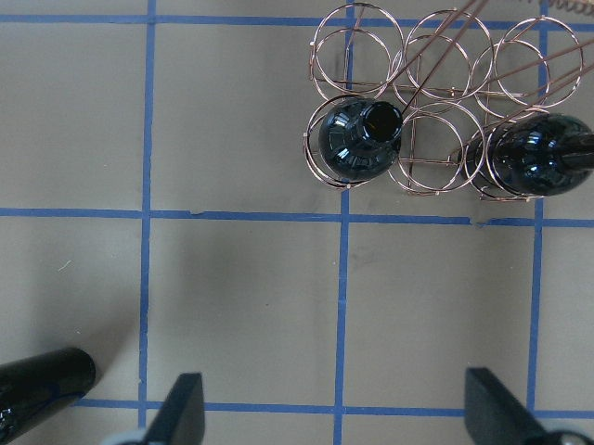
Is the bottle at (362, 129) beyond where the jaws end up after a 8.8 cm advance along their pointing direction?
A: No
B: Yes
B
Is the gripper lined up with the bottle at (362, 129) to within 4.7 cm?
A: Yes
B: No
B
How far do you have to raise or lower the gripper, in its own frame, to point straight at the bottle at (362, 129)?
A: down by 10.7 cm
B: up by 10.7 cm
B
